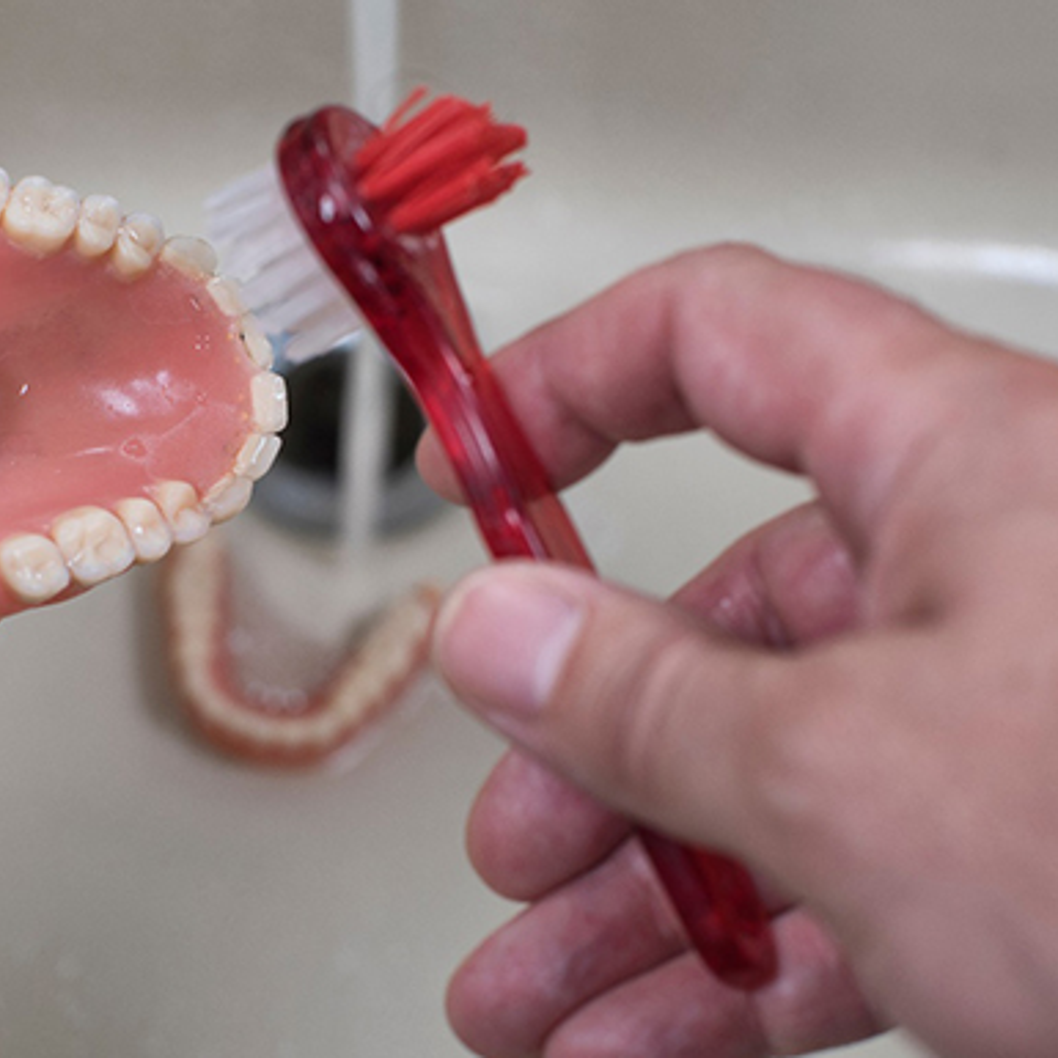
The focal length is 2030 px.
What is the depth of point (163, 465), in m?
0.311
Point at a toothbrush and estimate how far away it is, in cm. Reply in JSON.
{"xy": [421, 320], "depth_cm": 29.9}
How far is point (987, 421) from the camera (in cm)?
23.3
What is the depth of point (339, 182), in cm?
29.6
